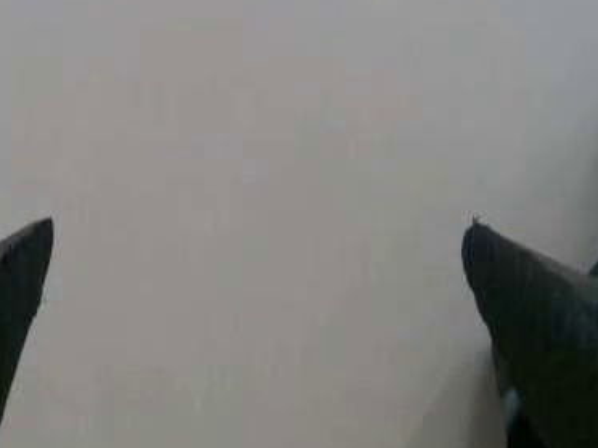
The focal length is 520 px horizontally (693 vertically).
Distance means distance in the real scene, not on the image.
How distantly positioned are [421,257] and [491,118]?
0.094m

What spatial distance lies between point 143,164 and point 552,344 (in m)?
0.338

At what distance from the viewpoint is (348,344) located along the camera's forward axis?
1.363 feet

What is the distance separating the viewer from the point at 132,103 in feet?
1.272

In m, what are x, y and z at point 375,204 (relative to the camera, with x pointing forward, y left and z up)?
(0.415, -0.056, 0.011)

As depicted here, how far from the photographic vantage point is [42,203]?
381 mm

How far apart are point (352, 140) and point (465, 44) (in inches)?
3.93

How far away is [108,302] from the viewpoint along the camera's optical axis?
1.280 feet

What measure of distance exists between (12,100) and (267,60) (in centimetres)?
19.9

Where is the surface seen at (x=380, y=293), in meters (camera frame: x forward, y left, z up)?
(0.417, -0.061, -0.041)

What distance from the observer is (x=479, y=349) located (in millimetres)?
430

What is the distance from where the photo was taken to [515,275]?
4.35 inches

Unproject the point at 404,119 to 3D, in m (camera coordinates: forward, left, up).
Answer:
(0.416, -0.078, 0.059)

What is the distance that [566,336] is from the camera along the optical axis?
3.78 inches

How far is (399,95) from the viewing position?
415mm

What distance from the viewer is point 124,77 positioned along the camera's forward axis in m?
0.386

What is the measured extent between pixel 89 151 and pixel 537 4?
350mm

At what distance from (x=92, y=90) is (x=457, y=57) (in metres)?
0.278
